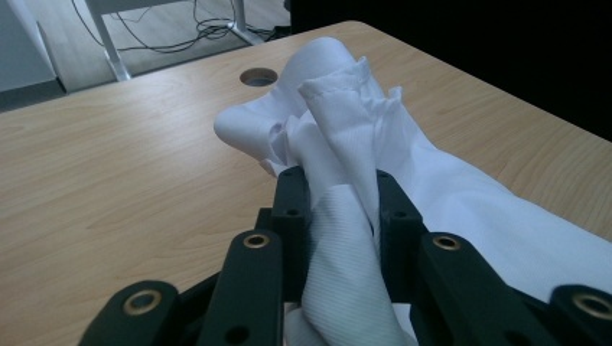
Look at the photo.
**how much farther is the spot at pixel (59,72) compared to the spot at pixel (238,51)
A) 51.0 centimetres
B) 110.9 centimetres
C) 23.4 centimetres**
B

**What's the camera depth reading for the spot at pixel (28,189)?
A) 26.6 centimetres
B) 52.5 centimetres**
A

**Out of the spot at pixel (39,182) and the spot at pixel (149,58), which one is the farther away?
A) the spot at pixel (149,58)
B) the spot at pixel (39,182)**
A

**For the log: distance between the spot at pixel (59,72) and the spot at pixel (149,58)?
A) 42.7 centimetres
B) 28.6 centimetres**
A

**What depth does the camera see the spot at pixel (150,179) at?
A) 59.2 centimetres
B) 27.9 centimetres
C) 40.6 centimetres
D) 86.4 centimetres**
B

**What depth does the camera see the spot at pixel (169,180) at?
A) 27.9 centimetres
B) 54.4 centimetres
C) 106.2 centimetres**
A

